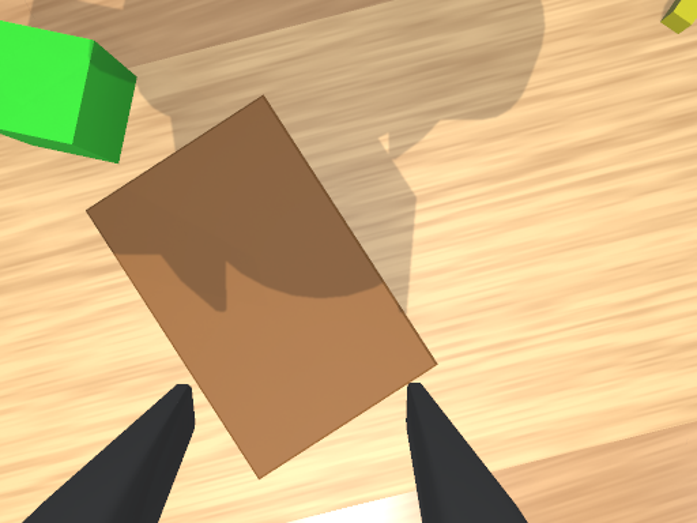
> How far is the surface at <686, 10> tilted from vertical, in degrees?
89
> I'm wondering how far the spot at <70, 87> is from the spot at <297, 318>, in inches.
5.5
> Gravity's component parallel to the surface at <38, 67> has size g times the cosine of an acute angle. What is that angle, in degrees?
90
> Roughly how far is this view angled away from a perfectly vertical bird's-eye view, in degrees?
0
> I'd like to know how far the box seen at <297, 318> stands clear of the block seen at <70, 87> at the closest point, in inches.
1.8
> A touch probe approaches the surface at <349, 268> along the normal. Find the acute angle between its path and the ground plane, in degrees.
90
